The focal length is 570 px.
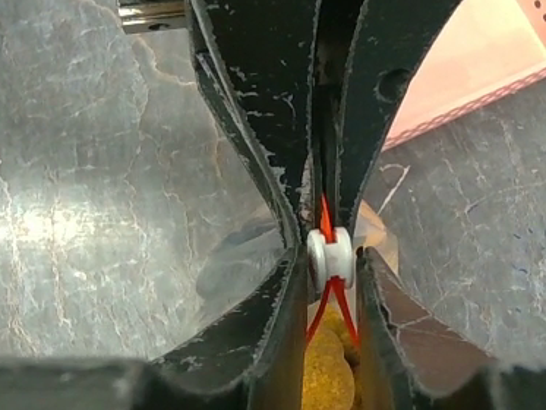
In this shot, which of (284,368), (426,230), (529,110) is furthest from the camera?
(529,110)

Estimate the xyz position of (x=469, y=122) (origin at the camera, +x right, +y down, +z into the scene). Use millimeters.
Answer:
(165, -70, 465)

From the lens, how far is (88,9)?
18.28 inches

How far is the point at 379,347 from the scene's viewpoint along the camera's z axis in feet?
0.288

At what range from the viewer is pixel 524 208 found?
17.70 inches

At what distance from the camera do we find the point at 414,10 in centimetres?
9.9

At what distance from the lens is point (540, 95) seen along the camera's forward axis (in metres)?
0.477

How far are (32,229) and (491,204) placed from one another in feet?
1.133

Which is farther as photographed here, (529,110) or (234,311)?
(529,110)

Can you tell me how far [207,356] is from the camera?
8.1cm

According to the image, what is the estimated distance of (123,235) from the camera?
0.422m

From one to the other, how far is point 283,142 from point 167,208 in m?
0.314

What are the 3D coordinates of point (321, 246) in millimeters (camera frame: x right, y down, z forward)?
(12, 10, 140)

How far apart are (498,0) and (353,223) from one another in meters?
0.430

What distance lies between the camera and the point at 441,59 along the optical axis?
472 millimetres

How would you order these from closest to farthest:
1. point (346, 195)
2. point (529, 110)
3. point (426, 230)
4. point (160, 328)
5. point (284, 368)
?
point (284, 368) → point (346, 195) → point (160, 328) → point (426, 230) → point (529, 110)

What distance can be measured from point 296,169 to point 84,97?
1.159ft

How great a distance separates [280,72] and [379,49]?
0.066ft

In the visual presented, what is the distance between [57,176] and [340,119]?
0.348 m

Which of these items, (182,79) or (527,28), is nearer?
(182,79)

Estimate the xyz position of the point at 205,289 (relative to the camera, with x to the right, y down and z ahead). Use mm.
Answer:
(-46, 59, 409)

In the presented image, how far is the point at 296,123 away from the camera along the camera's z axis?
123 mm

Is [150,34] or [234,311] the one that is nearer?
[234,311]
